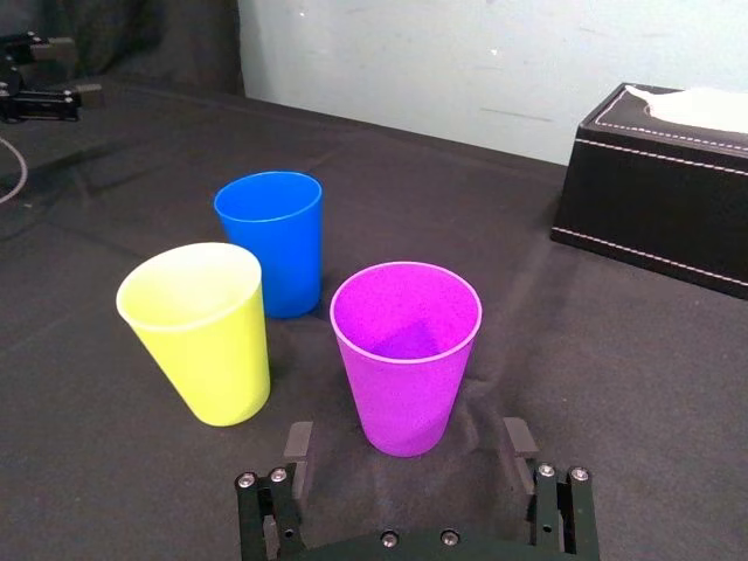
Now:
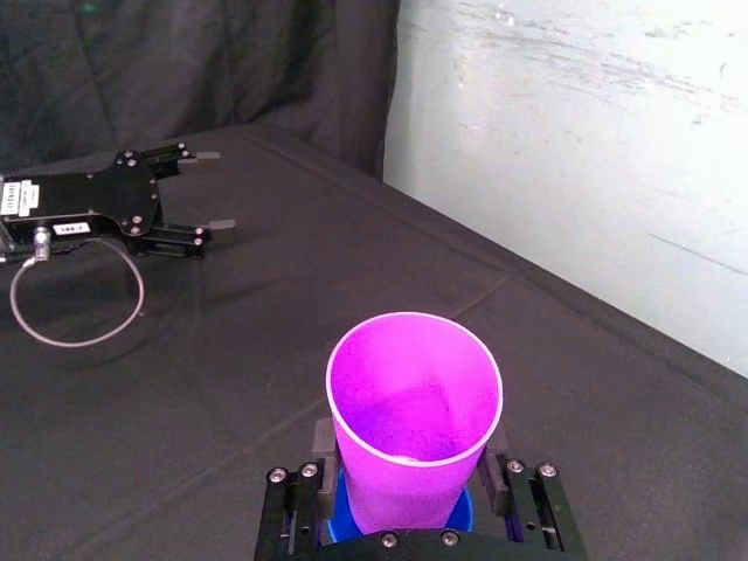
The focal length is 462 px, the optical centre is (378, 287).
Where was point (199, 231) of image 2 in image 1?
[67, 93]
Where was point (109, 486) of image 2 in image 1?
[31, 305]
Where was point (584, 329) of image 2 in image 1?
[424, 154]
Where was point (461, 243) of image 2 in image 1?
[319, 123]
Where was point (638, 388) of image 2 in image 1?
[466, 178]
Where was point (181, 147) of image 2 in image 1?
[31, 35]
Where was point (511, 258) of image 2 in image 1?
[362, 125]
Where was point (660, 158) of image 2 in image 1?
[473, 40]
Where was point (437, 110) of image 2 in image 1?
[287, 43]
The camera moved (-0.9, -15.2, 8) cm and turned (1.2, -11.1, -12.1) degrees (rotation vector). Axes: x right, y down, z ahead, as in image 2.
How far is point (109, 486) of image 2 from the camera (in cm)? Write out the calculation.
Match in image 1: (31, 305)
Lens distortion: small
Without the rotation = (31, 305) rotated by (-1.2, 11.1, 12.1) degrees = (157, 256)
Disparity in y = 256 - 486 = -230 px
Pixels from centre = 256 - 287 = -31 px
Depth = (focal length * move down - pixels from centre * move ahead) / disparity = (462 * (-15.2) - (-31) * 8) / (-230) = (-7022.4 - (-248)) / (-230) = -6774.4 / (-230) = 29.5 cm
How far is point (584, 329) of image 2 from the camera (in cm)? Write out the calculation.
Match in image 1: (424, 154)
Lens distortion: small
Without the rotation = (424, 154) rotated by (-1.2, 11.1, 12.1) degrees = (544, 181)
Disparity in y = 181 - 329 = -148 px
Pixels from centre = 181 - 287 = -106 px
Depth = (focal length * move down - pixels from centre * move ahead) / disparity = (462 * (-15.2) - (-106) * 8) / (-148) = (-7022.4 - (-848)) / (-148) = -6174.4 / (-148) = 41.7 cm
